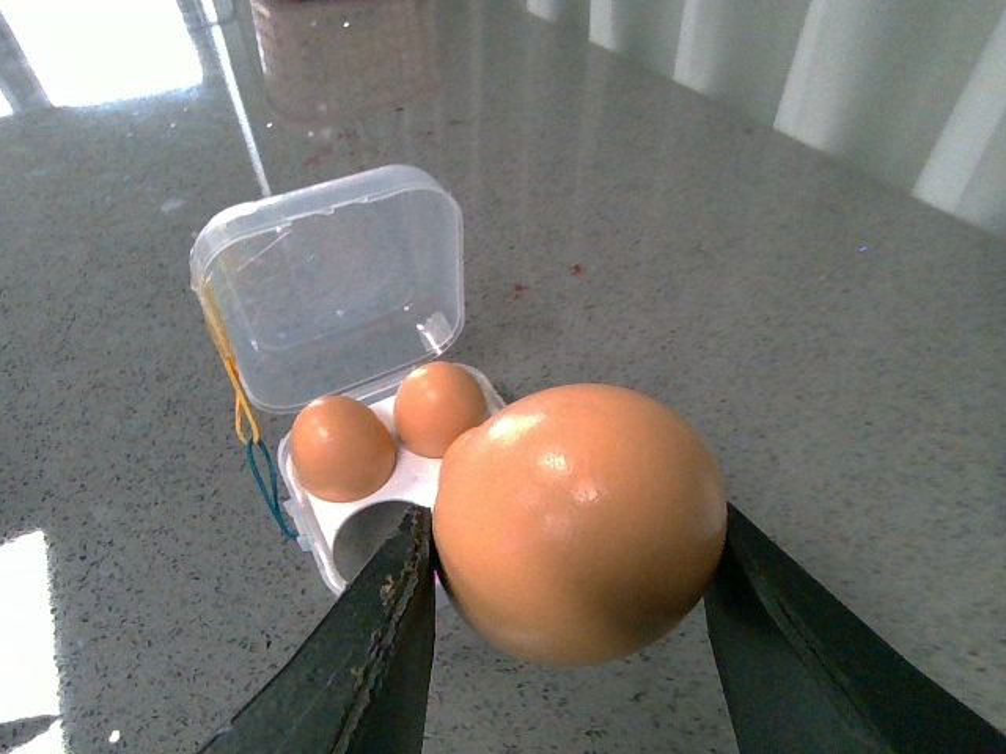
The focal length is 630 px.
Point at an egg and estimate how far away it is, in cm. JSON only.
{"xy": [582, 503], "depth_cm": 8.0}
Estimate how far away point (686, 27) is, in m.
0.640
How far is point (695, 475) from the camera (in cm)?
8.5
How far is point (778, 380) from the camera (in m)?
0.348
